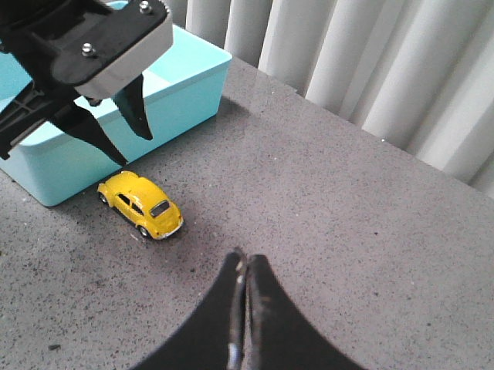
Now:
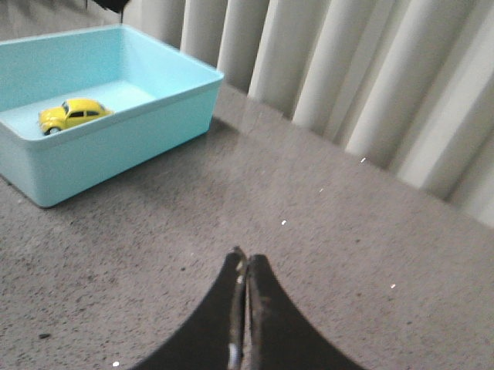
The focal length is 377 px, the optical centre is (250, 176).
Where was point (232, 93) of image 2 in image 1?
[242, 70]
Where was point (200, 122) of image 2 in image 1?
[208, 105]
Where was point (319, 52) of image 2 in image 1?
[336, 24]
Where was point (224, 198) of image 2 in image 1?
[234, 189]
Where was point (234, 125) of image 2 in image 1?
[244, 105]
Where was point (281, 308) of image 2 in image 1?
on the gripper
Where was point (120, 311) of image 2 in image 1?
[129, 319]
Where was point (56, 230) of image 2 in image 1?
[62, 231]
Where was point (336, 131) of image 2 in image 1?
[354, 109]
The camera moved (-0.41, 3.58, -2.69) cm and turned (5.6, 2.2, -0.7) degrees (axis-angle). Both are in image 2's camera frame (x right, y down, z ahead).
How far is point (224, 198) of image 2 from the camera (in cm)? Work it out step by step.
Match in image 1: (234, 189)
Lens distortion: small
Corrected for the turn = (234, 189) rotated by (-5.6, -2.2, 0.7) degrees = (219, 226)
Shift in y = 226 - 198 = 28 px
Pixels from centre = 226 - 176 = 50 px
Depth = (focal length × move down - pixels from centre × move ahead) / shift = (377 × 3.58 - 50 × (-2.69)) / 28 = (1349.66 - (-134.5)) / 28 = 1484.16 / 28 = 53.0 cm
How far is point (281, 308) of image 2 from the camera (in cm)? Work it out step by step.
Match in image 1: it moves with the camera, so can't triangulate
Estimated depth ≈ 8.1 cm
